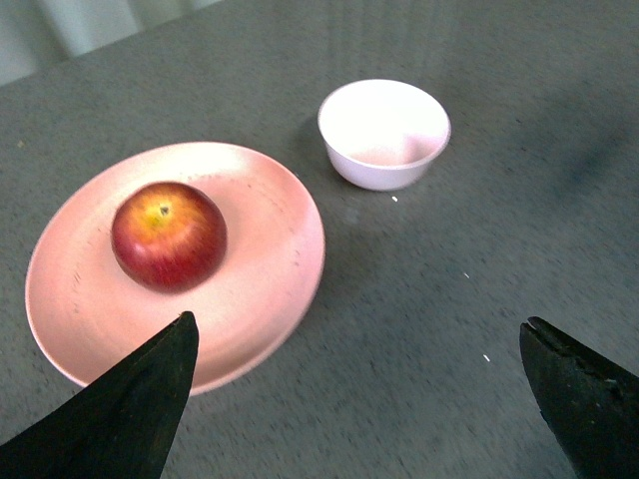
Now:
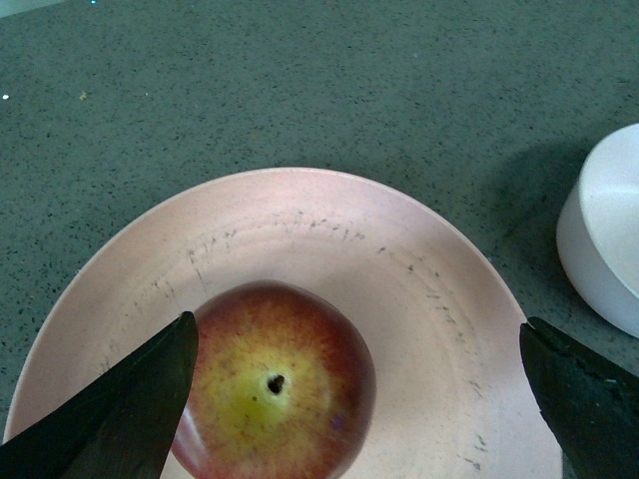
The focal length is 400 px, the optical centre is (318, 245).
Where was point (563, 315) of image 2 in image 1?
[339, 191]
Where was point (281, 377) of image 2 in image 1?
[166, 206]
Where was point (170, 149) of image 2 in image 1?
[91, 161]
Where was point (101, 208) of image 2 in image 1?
[52, 202]
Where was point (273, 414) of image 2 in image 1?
[165, 220]
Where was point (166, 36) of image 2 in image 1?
[71, 99]
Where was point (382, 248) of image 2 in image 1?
[232, 180]
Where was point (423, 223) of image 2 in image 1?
[247, 157]
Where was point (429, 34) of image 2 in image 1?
[248, 66]
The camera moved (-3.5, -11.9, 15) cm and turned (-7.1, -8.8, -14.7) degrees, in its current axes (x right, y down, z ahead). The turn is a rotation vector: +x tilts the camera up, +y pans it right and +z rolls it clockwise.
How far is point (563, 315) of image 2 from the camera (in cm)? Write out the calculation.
In image 1: (339, 191)
Lens distortion: small
Corrected for the turn = (339, 191) rotated by (7.1, 8.8, 14.7) degrees = (423, 154)
Disparity in y = 154 − 315 = -161 px
Pixels from centre = 154 − 245 = -91 px
Depth = (focal length × move down − pixels from centre × move ahead) ÷ disparity = (400 × (-11.9) − (-91) × 15) ÷ (-161) = (-4760 − (-1365)) ÷ (-161) = -3395 ÷ (-161) = 21.1 cm
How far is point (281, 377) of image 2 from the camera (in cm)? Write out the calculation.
In image 1: (166, 206)
Lens distortion: small
Corrected for the turn = (166, 206) rotated by (7.1, 8.8, 14.7) degrees = (250, 129)
Disparity in y = 129 − 377 = -248 px
Pixels from centre = 129 − 245 = -116 px
Depth = (focal length × move down − pixels from centre × move ahead) ÷ disparity = (400 × (-11.9) − (-116) × 15) ÷ (-248) = (-4760 − (-1740)) ÷ (-248) = -3020 ÷ (-248) = 12.2 cm
